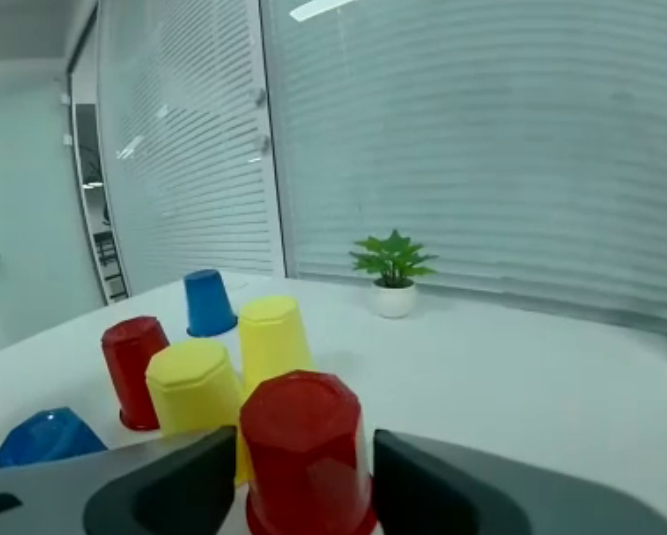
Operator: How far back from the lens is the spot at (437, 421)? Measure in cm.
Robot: Approximately 16.3 cm.
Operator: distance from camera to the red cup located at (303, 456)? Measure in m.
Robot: Roughly 0.069 m from the viewpoint.
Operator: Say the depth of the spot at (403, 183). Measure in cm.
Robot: Looks like 40.4 cm.
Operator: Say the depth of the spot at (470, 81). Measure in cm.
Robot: The spot at (470, 81) sits about 32.0 cm away.
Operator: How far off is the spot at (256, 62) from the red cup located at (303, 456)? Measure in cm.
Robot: 63.3 cm or so.
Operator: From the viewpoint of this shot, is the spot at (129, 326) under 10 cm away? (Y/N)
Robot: N.
